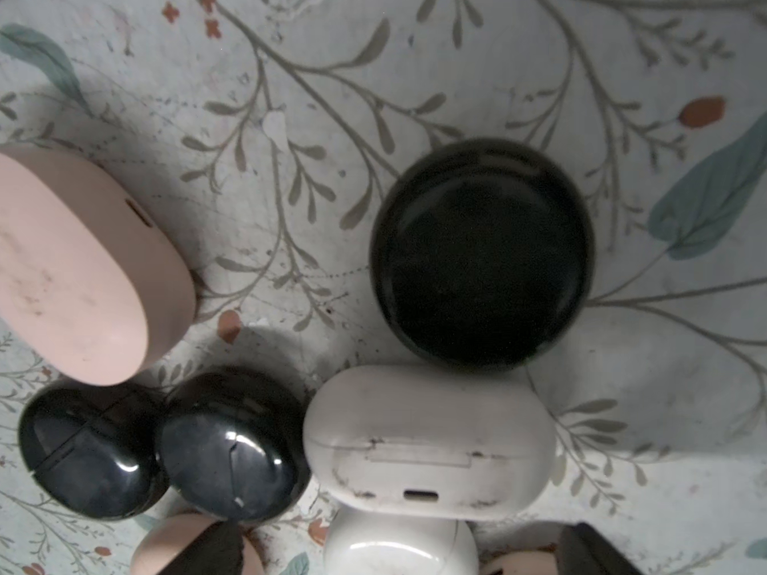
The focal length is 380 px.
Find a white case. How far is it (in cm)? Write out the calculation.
Location: (426, 441)
Endpoints: (303, 432), (554, 450)
Size in the image = √((554 − 303)² + (450 − 432)²) = 252 px
Actual size ≈ 6.5 cm
Depth = focal length × actual size / size in the image = 380 × 6.5 / 252 = 9.8 cm
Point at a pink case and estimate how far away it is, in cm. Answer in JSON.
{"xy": [60, 253], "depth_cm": 8.9}
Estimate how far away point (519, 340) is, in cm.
8.6
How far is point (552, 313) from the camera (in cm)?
8.3
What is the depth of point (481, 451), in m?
0.093
